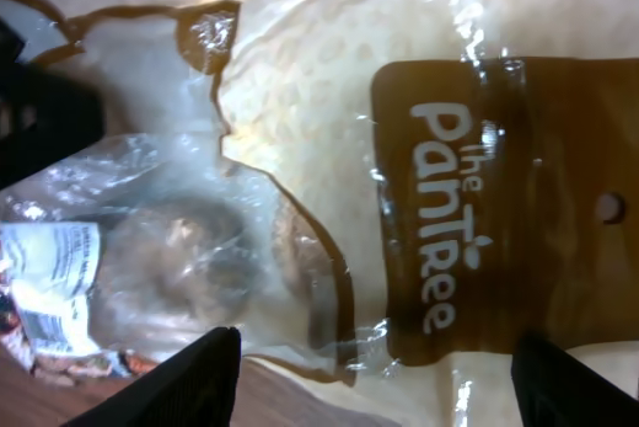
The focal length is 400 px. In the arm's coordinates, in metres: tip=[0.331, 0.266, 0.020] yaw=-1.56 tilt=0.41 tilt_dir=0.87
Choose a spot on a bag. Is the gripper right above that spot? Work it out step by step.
Bag: at (358, 169)
Spot straight below the gripper: (397, 320)
Offset right in the picture ≈ -0.012 m
Offset up in the picture ≈ 0.041 m
Picture right, in the arm's axes = (cos(yaw), sin(yaw)) = (cos(-1.56), sin(-1.56)) = (0.011, -1.000)
Picture up, in the arm's axes = (-sin(yaw), cos(yaw)) = (1.000, 0.011)
Move = offset right × picture right + offset up × picture up = -0.012 × (0.011, -1.000) + 0.041 × (1.000, 0.011) = (0.041, 0.012) m
Goal = tip + move = (0.331, 0.266) + (0.041, 0.012) = (0.372, 0.278) m
Distance to move = √(0.041² + 0.012²) = 0.043 m
Lined up (within 0.02 m)? 0.043 ≥ 0.02, so no
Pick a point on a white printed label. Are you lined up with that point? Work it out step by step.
White printed label: at (53, 286)
Spot straight below the gripper: (397, 320)
Offset right in the picture ≈ -0.112 m
Offset up in the picture ≈ 0.002 m
Picture right, in the arm's axes = (cos(yaw), sin(yaw)) = (cos(-1.56), sin(-1.56)) = (0.011, -1.000)
Picture up, in the arm's axes = (-sin(yaw), cos(yaw)) = (1.000, 0.011)
Move = offset right × picture right + offset up × picture up = -0.112 × (0.011, -1.000) + 0.002 × (1.000, 0.011) = (0.001, 0.112) m
Goal = tip + move = (0.331, 0.266) + (0.001, 0.112) = (0.332, 0.378) m
Distance to move = √(0.001² + 0.112²) = 0.112 m
Lined up (within 0.02 m)? 0.112 ≥ 0.02, so no
